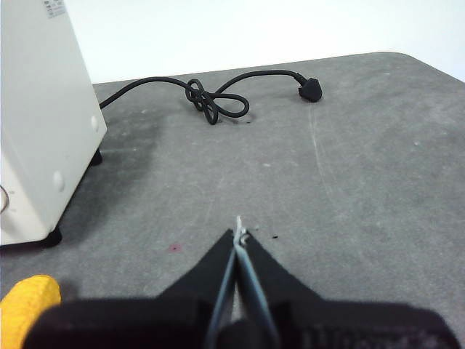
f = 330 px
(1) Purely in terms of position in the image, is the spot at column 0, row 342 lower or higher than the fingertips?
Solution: In the image, the spot at column 0, row 342 appears lower than the fingertips.
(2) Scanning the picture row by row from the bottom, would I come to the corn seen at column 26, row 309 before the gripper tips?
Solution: Yes.
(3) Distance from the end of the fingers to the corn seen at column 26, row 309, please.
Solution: I estimate 17.0 centimetres.
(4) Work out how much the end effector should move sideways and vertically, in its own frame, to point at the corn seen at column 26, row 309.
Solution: You'd move 13.7 centimetres left and 8.7 centimetres down.
